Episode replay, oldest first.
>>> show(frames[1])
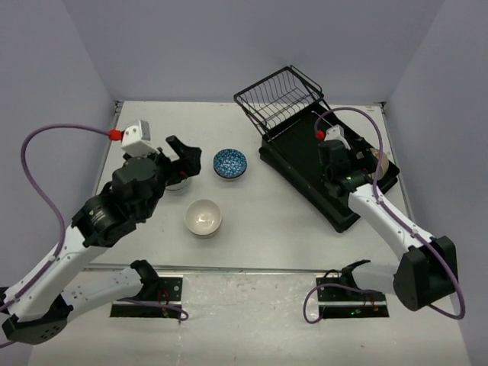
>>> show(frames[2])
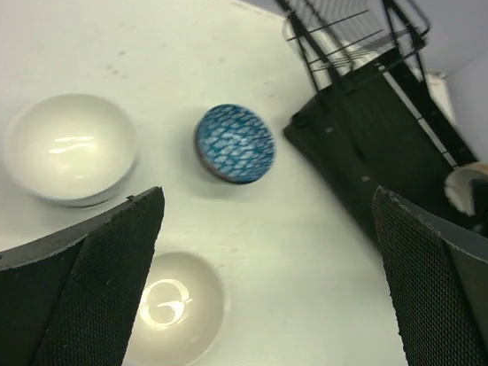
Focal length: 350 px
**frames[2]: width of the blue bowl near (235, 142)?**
About 11.8cm

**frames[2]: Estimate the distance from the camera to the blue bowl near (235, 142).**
About 53.1cm

